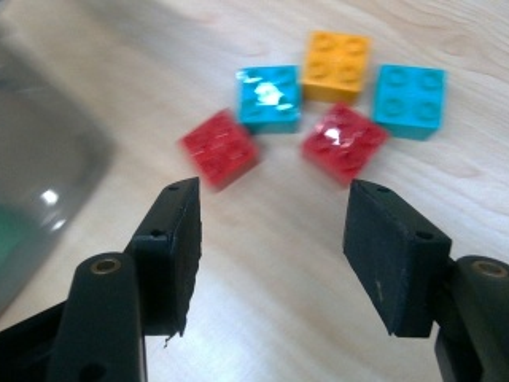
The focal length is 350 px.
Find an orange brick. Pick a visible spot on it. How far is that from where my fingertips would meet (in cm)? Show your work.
Where the fingertips would meet: pixel (266, 210), depth ≈ 11.2 cm
Orange brick: pixel (336, 67), depth ≈ 18.0 cm
Forward = object depth - fingertip depth = 18.0 - 11.2 = 6.8 cm
Right of the fingertips ≈ 4.2 cm
Down from the fingertips ≈ -7.0 cm
Total distance = sqrt(forward^2 + right^2 + down^2) = sqrt(6.8^2 + 4.2^2 + (-7.0)^2) = 10.6 cm
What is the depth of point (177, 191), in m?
0.095
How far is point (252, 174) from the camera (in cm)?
19.5
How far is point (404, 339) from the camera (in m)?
0.168
